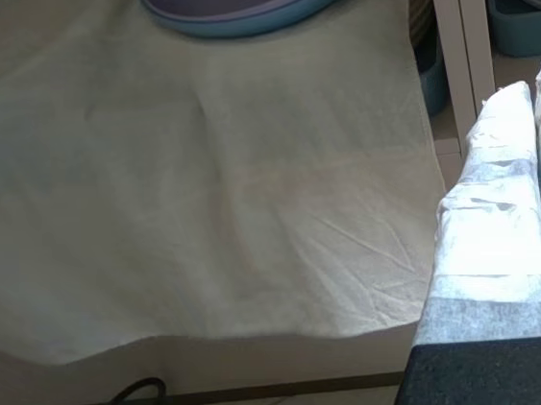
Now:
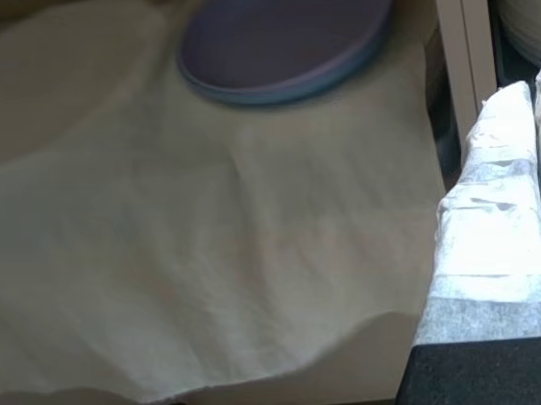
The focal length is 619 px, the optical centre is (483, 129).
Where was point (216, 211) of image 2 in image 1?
[181, 154]
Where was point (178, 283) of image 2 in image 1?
[140, 235]
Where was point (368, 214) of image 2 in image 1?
[347, 156]
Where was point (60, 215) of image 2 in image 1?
[10, 159]
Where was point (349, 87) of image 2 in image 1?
[325, 16]
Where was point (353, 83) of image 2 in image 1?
[329, 11]
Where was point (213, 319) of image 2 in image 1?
[181, 275]
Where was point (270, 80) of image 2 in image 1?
[238, 8]
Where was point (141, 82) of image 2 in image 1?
[102, 18]
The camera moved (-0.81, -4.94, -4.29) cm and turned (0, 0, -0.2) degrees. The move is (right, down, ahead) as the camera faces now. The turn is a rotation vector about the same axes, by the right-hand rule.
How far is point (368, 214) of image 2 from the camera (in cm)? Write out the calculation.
In image 1: (347, 156)
Lens distortion: small
Without the rotation = (347, 156) rotated by (0, 0, 0.2) degrees = (347, 156)
Disparity in y = 156 - 214 = -58 px
Pixels from centre = 156 - 129 = 27 px
Depth = (focal length * move down - pixels from centre * move ahead) / disparity = (619 * (-4.94) - 27 * (-4.29)) / (-58) = (-3057.86 - (-115.83)) / (-58) = -2942.03 / (-58) = 50.7 cm
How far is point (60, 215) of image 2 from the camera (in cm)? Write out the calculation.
In image 1: (10, 159)
Lens distortion: too large to triangulate
Estimated depth ~ 49.4 cm
